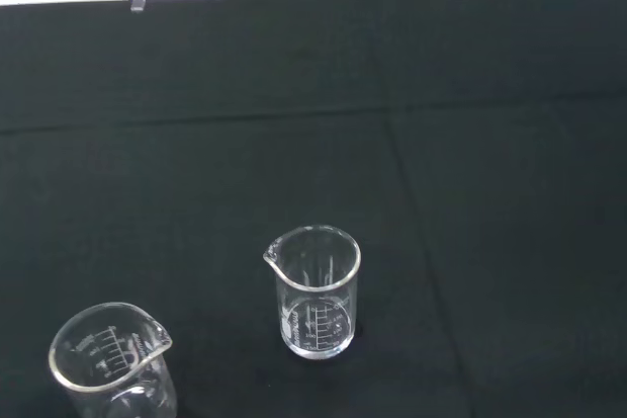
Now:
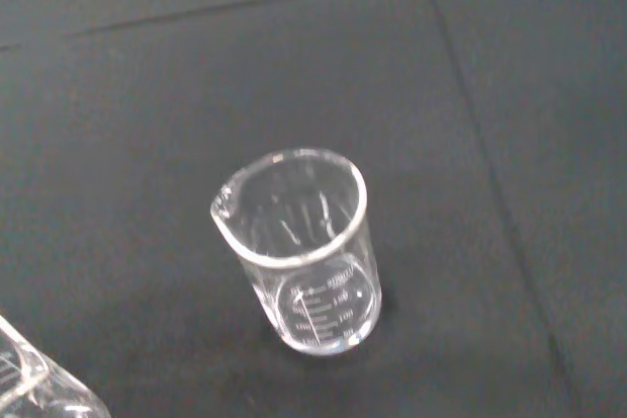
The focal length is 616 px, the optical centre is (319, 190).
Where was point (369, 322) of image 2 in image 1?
[346, 340]
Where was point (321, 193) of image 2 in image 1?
[330, 255]
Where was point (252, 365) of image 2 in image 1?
[270, 362]
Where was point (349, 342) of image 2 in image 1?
[334, 351]
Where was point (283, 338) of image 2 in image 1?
[291, 346]
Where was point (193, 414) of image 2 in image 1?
[231, 390]
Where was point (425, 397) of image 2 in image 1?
[380, 386]
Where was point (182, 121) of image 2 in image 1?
[214, 198]
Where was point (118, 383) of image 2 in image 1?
[178, 368]
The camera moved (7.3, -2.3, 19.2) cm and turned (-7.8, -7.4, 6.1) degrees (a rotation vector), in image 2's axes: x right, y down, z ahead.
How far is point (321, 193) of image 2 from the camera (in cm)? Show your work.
Same point in image 1: (330, 255)
Lens distortion: small
With the camera's turn undone = (330, 255) rotated by (7.8, 7.4, -6.1) degrees = (412, 165)
Disparity in x = 412 - 321 = 91 px
Pixels from centre = 412 - 319 = 93 px
Depth = (focal length × move right - pixels from centre × move ahead) / disparity = (616 × 7.3 - 93 × 19.2) / 91 = (4496.8 - 1785.6) / 91 = 2711.2 / 91 = 29.8 cm
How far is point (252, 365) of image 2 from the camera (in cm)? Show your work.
Same point in image 1: (270, 362)
Lens distortion: small
With the camera's turn undone = (270, 362) rotated by (7.8, 7.4, -6.1) degrees = (364, 274)
Disparity in x = 364 - 252 = 112 px
Pixels from centre = 364 - 319 = 45 px
Depth = (focal length × move right - pixels from centre × move ahead) / disparity = (616 × 7.3 - 45 × 19.2) / 112 = (4496.8 - 864) / 112 = 3632.8 / 112 = 32.4 cm
